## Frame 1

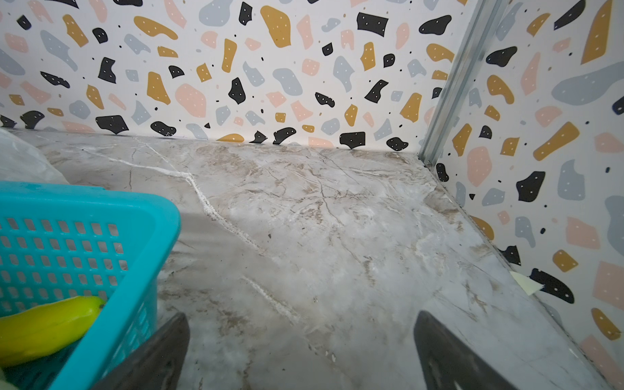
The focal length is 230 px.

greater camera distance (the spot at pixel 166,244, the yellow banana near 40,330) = yellow banana near 40,330
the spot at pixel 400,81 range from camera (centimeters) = 43.6
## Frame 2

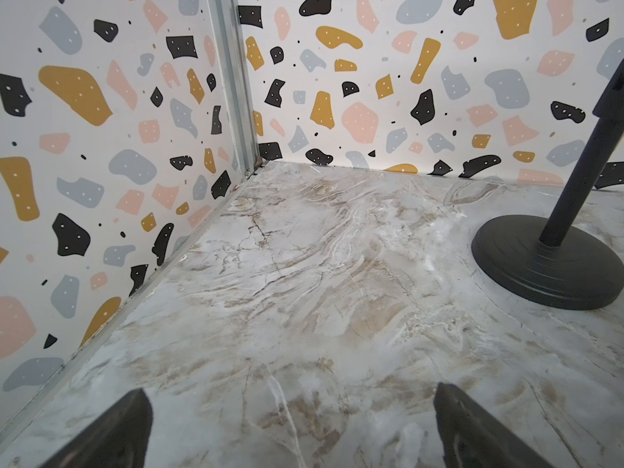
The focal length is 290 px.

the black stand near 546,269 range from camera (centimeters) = 26.2
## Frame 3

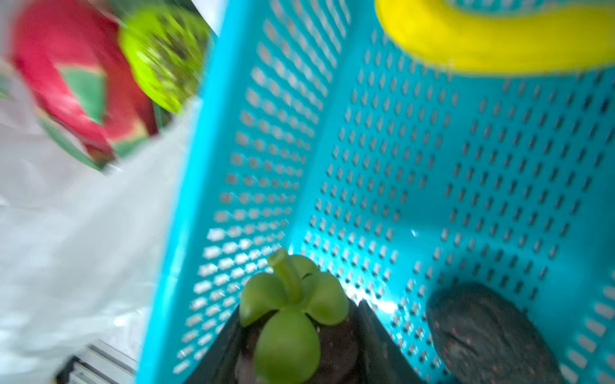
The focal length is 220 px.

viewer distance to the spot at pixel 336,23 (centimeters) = 15.4
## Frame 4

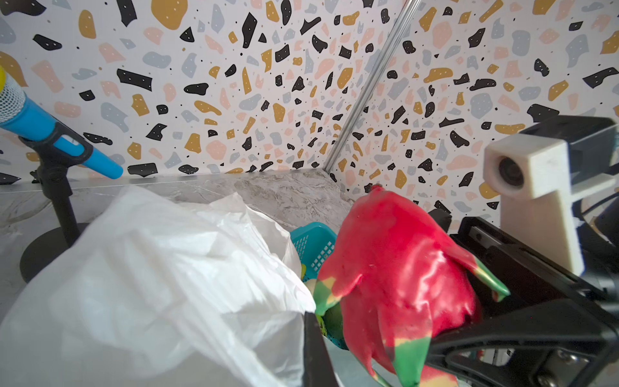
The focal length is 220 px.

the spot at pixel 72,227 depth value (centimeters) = 30.3
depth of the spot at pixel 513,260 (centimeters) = 14.2
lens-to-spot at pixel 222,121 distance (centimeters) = 55.7
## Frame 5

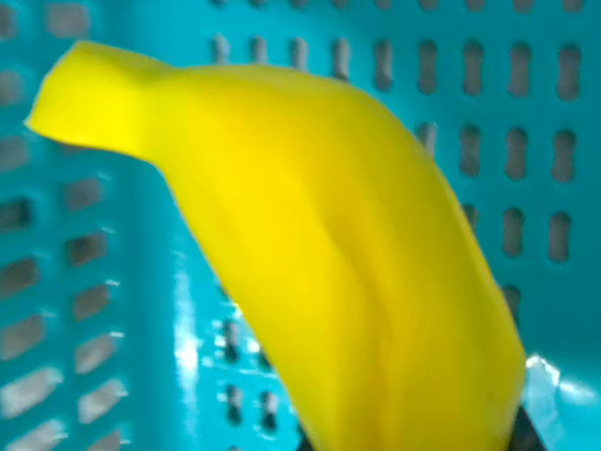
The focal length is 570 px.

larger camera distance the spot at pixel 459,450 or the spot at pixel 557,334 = spot at pixel 557,334
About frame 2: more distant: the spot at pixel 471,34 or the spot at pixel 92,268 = spot at pixel 471,34
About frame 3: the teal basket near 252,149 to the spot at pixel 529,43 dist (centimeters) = 17.0
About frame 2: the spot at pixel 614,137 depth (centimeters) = 22.2
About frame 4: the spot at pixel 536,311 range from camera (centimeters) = 11.6
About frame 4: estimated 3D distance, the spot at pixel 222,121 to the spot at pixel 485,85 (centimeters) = 71.2
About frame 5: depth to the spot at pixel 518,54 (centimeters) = 10.0
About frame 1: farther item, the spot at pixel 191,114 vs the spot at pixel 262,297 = spot at pixel 191,114
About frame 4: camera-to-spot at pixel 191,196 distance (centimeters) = 52.2
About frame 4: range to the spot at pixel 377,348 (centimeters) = 12.8
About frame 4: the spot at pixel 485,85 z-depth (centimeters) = 58.7
